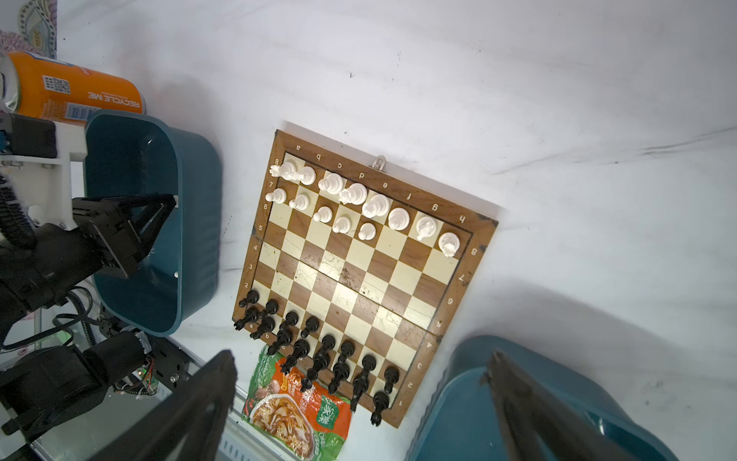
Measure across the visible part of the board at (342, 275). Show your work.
Physical size ≈ 23.7 cm
Edges: (252, 233), (448, 325)
Apparent size = sqrt((448 - 252)^2 + (325 - 233)^2) = 217 px
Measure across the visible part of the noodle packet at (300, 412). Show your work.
Physical size ≈ 14.2 cm
Edges: (251, 379), (344, 442)
Apparent size = sqrt((344 - 251)^2 + (442 - 379)^2) = 112 px
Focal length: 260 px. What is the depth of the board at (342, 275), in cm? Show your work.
Depth = focal length * physical size / apparent size = 260 * 23.7 / 217 = 28.4 cm
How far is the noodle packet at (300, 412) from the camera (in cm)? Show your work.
Depth = focal length * physical size / apparent size = 260 * 14.2 / 112 = 33.0 cm
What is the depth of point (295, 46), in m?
0.277
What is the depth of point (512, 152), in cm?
22.7
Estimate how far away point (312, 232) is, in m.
0.285
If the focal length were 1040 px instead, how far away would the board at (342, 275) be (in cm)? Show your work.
Depth = focal length * physical size / apparent size = 1040 * 23.7 / 217 = 113.6 cm
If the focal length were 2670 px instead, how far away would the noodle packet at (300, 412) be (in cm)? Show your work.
Depth = focal length * physical size / apparent size = 2670 * 14.2 / 112 = 338.5 cm
